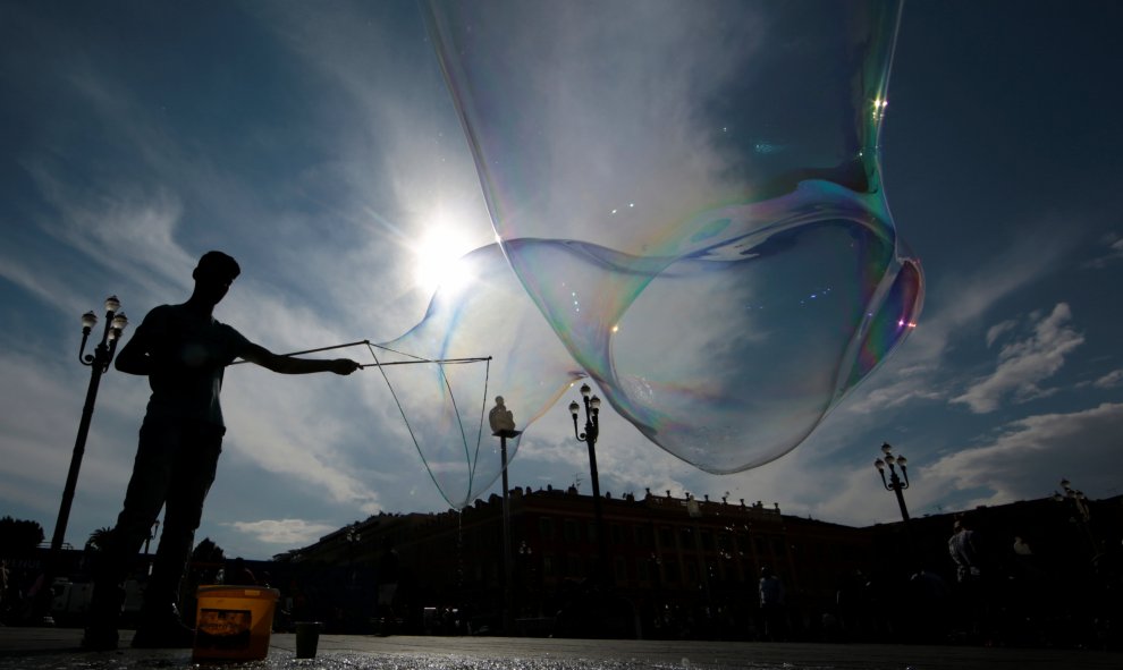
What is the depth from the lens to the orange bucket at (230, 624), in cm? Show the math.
Opposite edges: (195, 623), (272, 623)
Physical span parallel to the image plane ≈ 25.9 cm
Apparent span = 272 - 195 = 77 px
Focal length ≈ 590 px
Depth = focal length · physical span / apparent span = 590 · 25.9 / 77 = 198.5 cm
